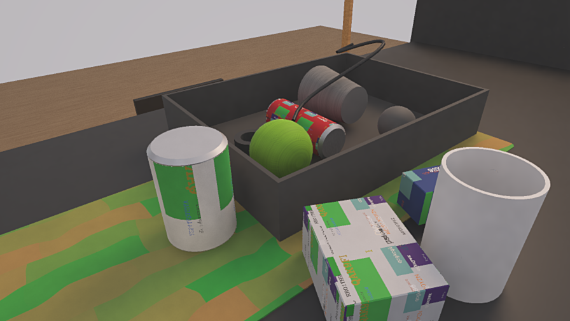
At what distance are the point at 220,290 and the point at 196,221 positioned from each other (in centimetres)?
6.6

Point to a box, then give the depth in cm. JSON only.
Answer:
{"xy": [369, 263], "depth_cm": 26.4}

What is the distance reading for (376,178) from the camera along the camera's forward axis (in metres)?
0.44

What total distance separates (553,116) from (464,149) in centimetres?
46.6

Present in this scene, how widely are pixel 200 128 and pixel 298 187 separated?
114 mm

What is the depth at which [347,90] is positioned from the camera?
1.779 feet

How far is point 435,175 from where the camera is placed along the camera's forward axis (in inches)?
15.40

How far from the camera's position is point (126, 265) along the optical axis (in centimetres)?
34.3

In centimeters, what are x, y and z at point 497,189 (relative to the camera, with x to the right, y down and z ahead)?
(19.1, 2.6, 31.5)

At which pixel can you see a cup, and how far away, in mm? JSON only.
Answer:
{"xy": [334, 97], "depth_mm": 550}

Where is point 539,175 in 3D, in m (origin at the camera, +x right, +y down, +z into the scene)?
(0.199, 0.012, 0.274)

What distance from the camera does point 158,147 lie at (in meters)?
0.32

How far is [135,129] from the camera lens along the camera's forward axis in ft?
2.00

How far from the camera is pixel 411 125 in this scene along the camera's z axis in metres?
0.44

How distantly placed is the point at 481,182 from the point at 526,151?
27.3 centimetres

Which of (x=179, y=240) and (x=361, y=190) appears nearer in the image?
(x=179, y=240)

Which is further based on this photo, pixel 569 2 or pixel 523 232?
pixel 569 2

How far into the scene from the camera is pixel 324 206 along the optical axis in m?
0.32

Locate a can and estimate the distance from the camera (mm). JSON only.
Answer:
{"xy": [194, 186], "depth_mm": 312}

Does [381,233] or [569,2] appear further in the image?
[569,2]
